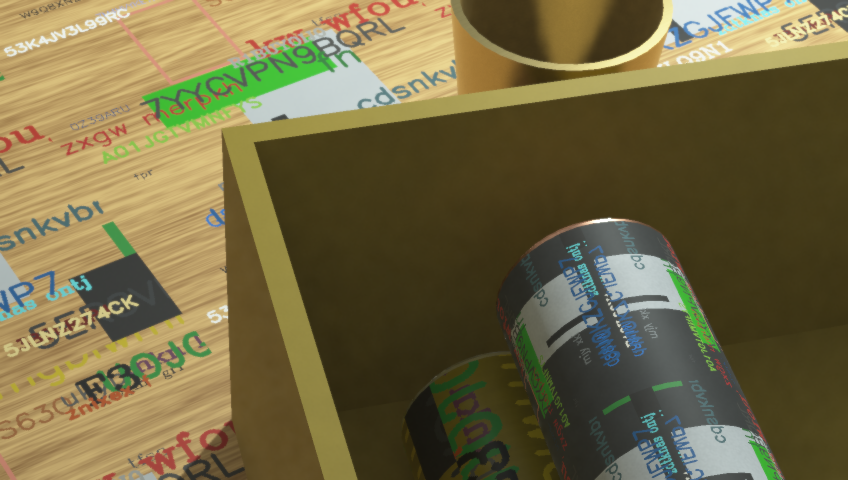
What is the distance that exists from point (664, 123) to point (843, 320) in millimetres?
125

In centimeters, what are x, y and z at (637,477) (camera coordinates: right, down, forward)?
(5.2, 5.8, 50.2)

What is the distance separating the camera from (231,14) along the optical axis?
784 millimetres

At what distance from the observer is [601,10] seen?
68.3cm

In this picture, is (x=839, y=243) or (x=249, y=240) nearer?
(x=249, y=240)

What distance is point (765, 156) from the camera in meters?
0.608

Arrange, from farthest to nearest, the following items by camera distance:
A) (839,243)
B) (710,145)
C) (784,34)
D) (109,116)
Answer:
(784,34) > (109,116) > (839,243) > (710,145)

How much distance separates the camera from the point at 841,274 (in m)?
0.656

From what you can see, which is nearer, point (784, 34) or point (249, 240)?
point (249, 240)

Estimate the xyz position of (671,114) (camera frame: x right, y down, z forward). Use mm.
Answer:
(71, -36, 586)

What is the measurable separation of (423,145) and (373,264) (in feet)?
0.150

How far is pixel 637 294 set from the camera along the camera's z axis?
538 millimetres

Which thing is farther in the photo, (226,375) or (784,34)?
(784,34)

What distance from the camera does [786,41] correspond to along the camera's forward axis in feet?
2.580

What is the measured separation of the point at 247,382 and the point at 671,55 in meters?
0.265

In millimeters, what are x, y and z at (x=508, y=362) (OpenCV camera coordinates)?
(24, 35, 585)

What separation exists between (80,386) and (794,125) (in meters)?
0.236

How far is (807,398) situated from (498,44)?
6.16 inches

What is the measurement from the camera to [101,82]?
2.466 ft

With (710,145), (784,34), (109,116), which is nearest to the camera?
(710,145)

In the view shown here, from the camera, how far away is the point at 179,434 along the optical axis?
0.633 metres

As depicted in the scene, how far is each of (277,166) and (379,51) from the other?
0.219m

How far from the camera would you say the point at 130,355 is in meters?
0.656
